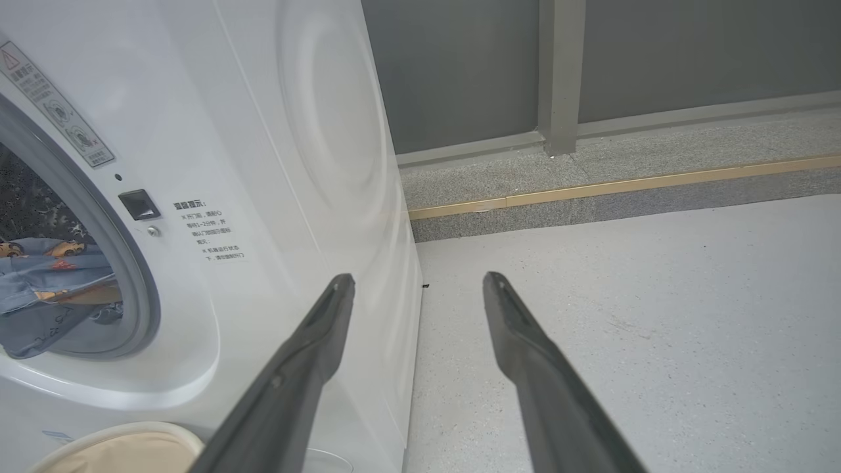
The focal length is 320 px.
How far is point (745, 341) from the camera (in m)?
0.558
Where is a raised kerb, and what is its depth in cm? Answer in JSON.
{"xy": [612, 187], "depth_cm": 87.6}
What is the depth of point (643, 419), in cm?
49.3
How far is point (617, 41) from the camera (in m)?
0.899
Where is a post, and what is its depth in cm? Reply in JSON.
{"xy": [558, 73], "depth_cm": 90.1}
